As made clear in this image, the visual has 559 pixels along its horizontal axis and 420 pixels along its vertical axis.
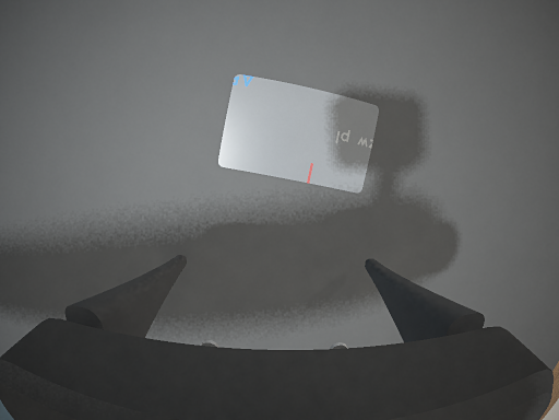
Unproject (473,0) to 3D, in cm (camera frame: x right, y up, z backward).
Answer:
(14.5, 15.7, -13.3)

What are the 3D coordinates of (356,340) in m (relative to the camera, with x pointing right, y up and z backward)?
(0.058, -0.099, -0.191)

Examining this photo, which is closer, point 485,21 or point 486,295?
point 485,21

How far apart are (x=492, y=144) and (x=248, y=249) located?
18.9cm

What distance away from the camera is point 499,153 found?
0.531 ft

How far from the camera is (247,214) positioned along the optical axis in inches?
6.48

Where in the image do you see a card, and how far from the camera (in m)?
(297, 133), 0.154 m

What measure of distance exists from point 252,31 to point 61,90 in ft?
0.44

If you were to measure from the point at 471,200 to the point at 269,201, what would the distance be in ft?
0.47

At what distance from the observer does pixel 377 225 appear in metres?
0.17

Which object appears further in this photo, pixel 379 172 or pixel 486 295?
pixel 486 295

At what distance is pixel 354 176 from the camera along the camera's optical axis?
161mm

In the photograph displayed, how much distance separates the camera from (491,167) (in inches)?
6.47

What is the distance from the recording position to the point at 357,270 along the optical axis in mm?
177

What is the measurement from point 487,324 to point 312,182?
0.22 metres

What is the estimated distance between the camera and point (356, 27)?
140 millimetres

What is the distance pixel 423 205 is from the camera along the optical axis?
0.552 feet
